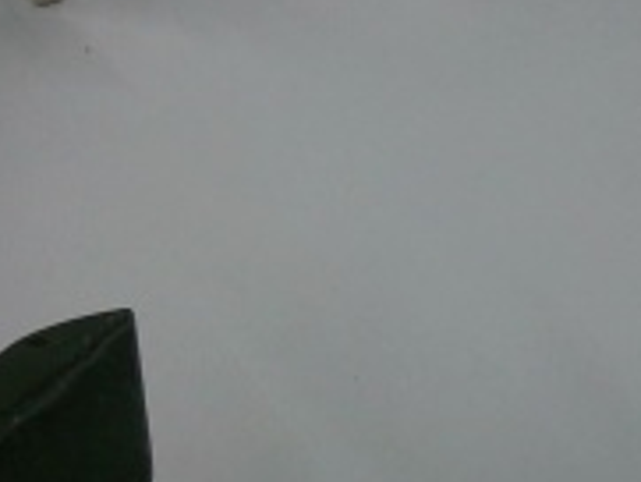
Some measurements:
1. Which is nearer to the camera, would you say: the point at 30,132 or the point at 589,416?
point at 589,416
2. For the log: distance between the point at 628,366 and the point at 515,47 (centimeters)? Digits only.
15.7
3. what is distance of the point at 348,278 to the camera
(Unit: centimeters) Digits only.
22.9
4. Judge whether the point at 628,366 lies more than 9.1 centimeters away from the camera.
Yes
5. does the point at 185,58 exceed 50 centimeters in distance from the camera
No
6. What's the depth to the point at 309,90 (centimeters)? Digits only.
29.1
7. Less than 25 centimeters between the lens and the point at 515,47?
No
